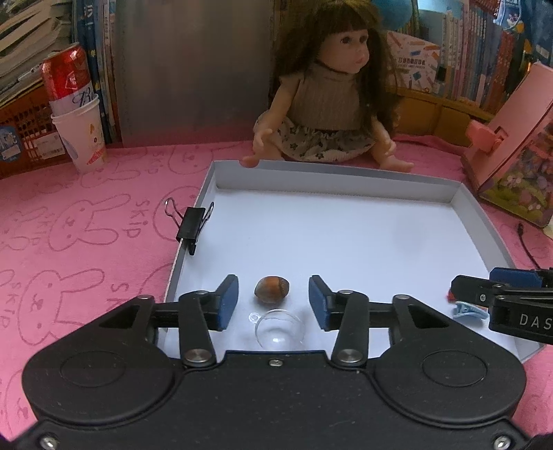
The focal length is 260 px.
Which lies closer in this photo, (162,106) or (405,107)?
(162,106)

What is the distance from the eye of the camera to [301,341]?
0.16m

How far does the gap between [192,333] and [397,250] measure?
0.678 ft

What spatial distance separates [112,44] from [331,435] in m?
0.43

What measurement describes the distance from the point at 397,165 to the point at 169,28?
0.37 metres

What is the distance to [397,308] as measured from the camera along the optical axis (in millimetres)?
84

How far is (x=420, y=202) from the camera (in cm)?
27.5

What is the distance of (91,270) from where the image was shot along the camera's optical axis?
0.18 meters

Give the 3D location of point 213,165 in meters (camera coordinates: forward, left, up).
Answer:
(0.250, 0.062, 0.053)

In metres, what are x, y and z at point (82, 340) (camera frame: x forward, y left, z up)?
(0.054, 0.057, -0.036)

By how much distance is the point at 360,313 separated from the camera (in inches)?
3.28

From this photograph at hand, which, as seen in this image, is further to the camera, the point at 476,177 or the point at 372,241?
the point at 476,177

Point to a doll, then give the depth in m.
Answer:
[328, 93], 0.286 m

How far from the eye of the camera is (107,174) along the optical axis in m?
0.29

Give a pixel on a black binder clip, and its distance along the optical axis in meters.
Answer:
[191,223], 0.186 meters

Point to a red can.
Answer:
[68, 74]

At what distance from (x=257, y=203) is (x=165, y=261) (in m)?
0.10

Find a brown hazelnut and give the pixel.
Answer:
(271, 290)

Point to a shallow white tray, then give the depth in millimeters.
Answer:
(345, 180), 265 millimeters

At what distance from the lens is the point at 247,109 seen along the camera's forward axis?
13.91 inches

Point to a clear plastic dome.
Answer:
(279, 328)

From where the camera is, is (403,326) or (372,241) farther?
(372,241)

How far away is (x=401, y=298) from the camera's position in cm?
9.1
